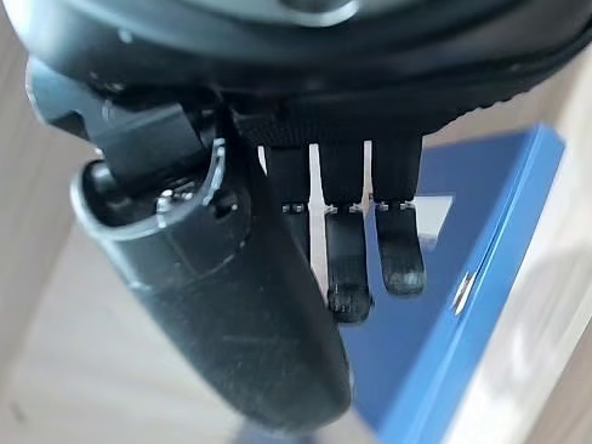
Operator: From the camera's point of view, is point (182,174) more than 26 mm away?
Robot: yes
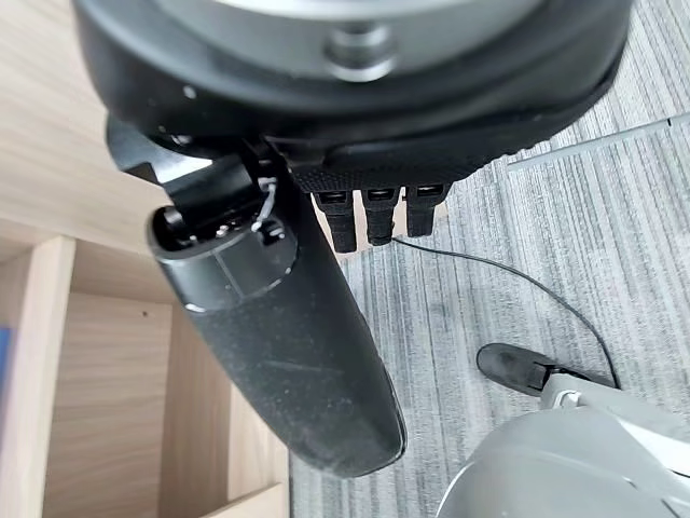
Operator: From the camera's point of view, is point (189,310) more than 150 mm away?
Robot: no
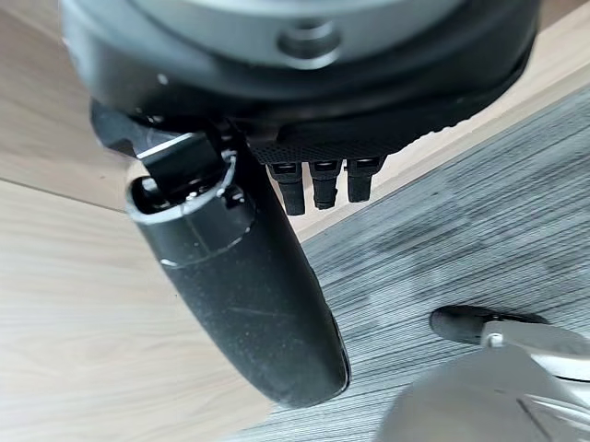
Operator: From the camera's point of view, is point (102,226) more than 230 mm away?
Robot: yes
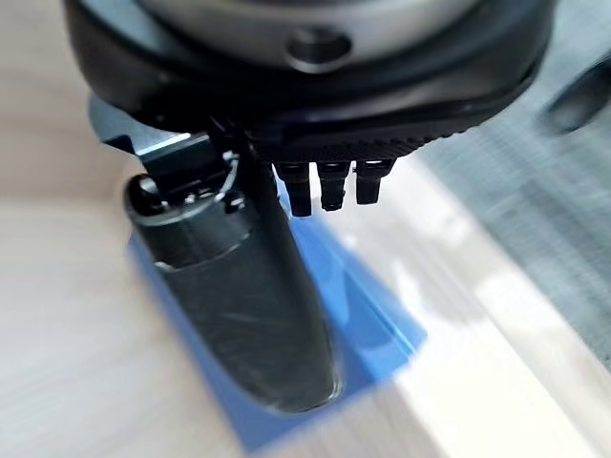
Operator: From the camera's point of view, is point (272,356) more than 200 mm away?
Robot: no
